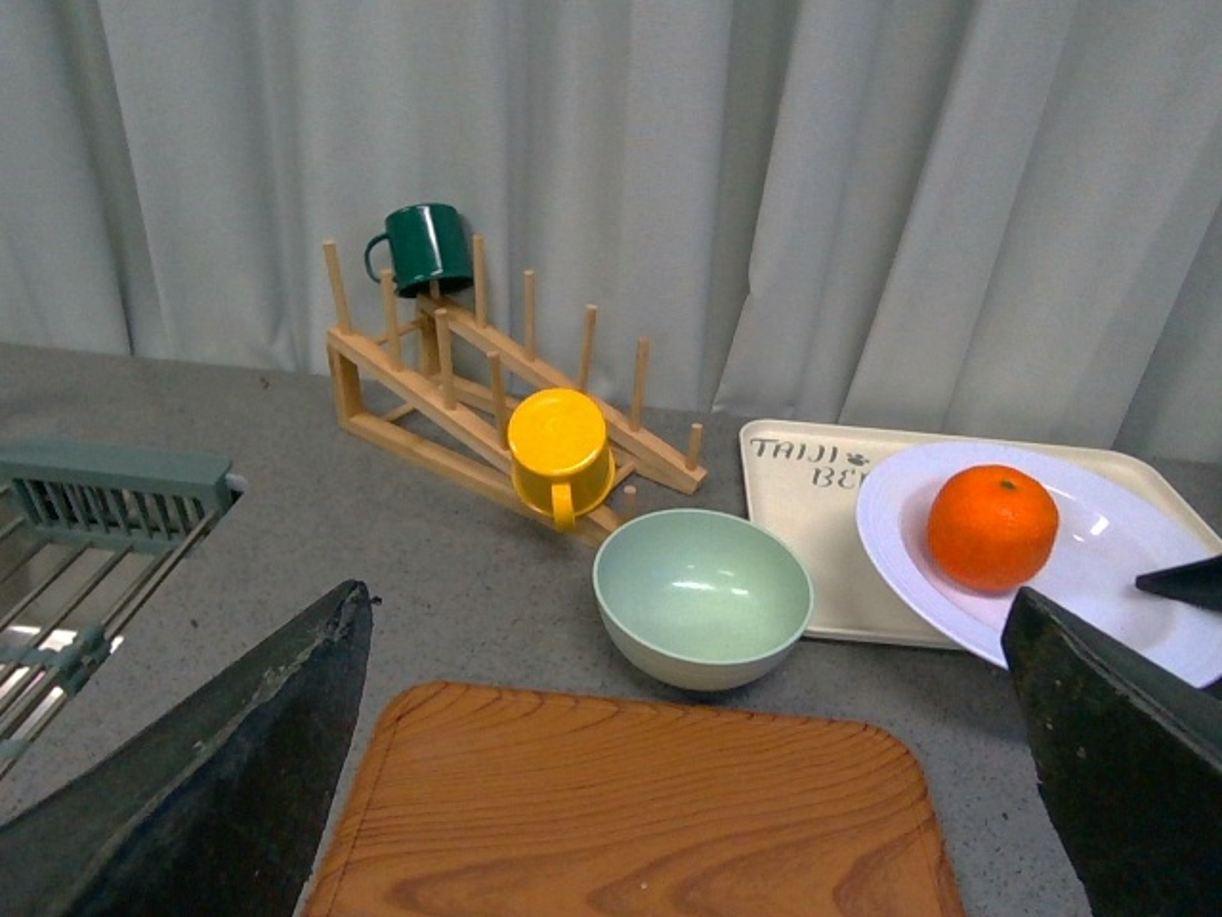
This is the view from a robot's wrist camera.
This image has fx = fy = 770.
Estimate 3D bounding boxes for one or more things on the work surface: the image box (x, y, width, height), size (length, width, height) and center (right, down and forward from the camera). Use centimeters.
- light green bowl: [592, 508, 221, 184]; [13.7, 13.2, 5.7]; [5.7, 9.9, 48.5] cm

